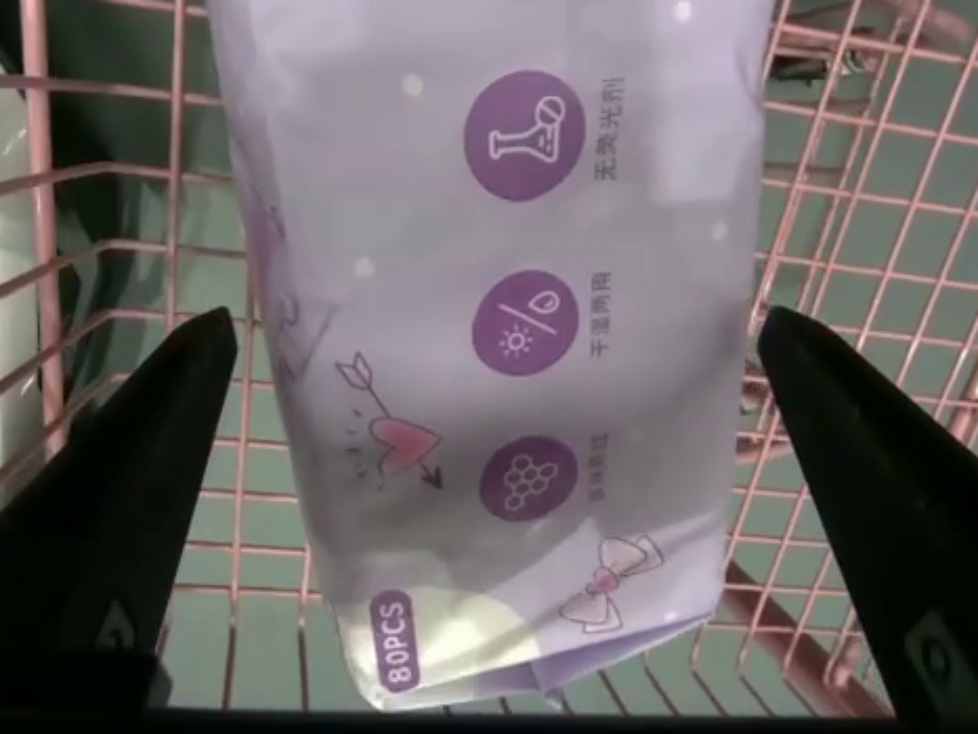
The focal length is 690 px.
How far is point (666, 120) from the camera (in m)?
0.111
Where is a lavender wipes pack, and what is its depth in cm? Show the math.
Pixel: (504, 462)
Edges: (269, 344), (743, 344)
Apparent span = 743 - 269 = 474 px
Actual span ~ 8.8 cm
Distance from the camera = focal length * actual span / apparent span = 690 * 8.8 / 474 = 12.8 cm
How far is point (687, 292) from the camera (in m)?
0.123
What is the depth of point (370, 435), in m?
0.123
